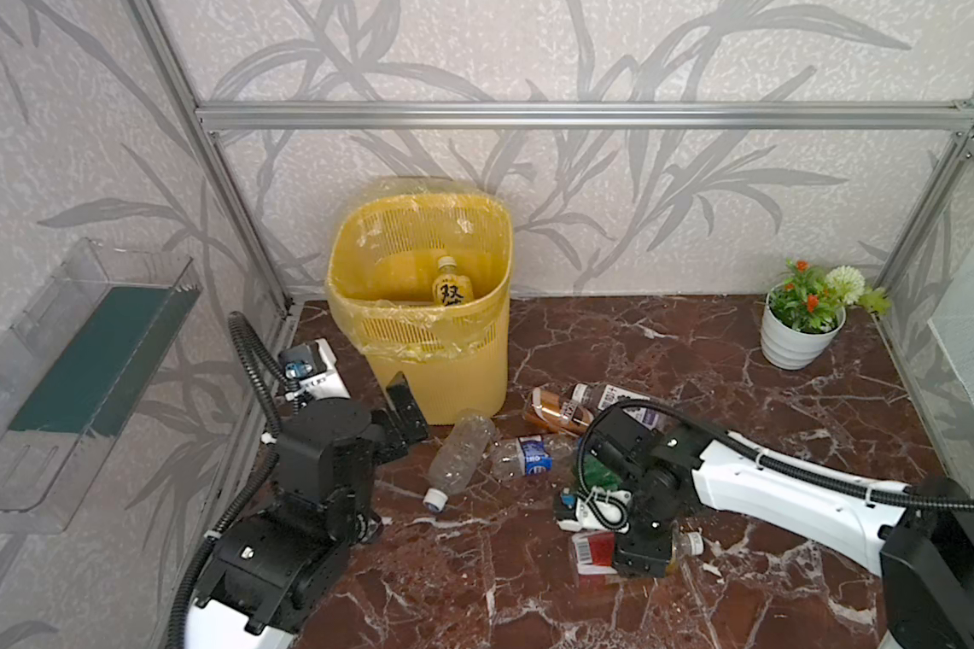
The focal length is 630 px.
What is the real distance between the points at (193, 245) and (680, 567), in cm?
89.5
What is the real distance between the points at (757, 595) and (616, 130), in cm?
73.1
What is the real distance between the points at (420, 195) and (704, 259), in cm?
56.0
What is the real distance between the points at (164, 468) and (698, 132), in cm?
96.5
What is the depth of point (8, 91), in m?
0.657
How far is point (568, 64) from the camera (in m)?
0.925
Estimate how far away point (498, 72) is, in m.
0.931
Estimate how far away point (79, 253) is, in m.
0.767
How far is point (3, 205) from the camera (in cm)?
65.2
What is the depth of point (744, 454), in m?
0.585
